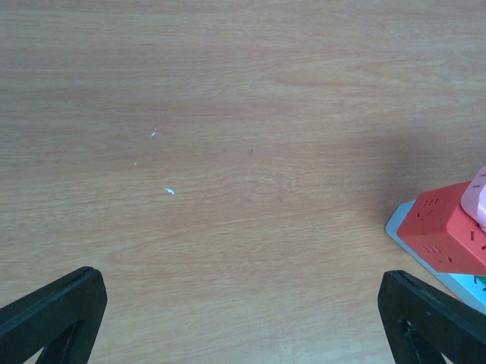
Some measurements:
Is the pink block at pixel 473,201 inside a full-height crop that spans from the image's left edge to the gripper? No.
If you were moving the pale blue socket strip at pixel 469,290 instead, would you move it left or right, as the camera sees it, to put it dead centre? Left.
